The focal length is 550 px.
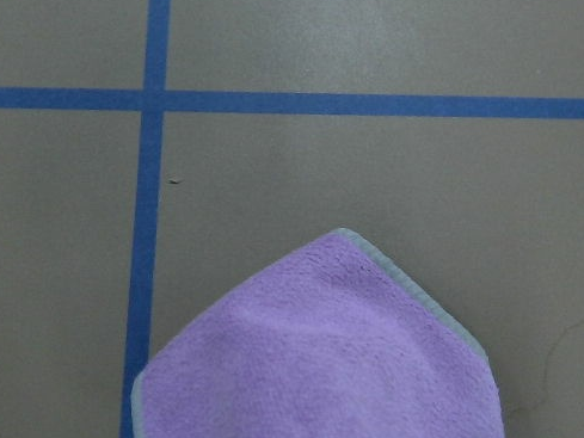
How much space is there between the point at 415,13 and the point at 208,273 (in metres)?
0.156

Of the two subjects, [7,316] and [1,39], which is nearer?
[7,316]

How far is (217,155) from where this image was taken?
0.249m

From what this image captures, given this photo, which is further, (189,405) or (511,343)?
(511,343)

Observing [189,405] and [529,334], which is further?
[529,334]

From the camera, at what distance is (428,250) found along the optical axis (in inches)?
9.58

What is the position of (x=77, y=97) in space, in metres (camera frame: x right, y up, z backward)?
(-0.098, 0.055, -0.252)

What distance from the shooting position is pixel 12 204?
9.56 inches

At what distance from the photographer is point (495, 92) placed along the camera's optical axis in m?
0.257

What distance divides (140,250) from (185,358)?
0.179 feet

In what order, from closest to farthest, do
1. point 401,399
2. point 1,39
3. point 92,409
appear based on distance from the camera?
point 401,399
point 92,409
point 1,39

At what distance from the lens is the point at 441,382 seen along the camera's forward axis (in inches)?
8.53

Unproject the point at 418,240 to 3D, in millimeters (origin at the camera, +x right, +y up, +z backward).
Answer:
(56, -10, -244)

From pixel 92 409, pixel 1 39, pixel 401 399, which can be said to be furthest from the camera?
pixel 1 39

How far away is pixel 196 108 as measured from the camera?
0.253m

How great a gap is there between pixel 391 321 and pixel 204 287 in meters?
0.080

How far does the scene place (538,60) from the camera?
0.856 feet

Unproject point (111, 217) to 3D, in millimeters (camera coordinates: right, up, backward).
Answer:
(-79, 0, -243)

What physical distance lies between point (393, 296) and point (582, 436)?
0.100 metres

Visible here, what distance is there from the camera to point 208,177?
0.811 ft

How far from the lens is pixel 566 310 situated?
24.0 cm

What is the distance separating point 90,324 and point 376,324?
121mm

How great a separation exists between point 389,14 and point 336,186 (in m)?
0.088
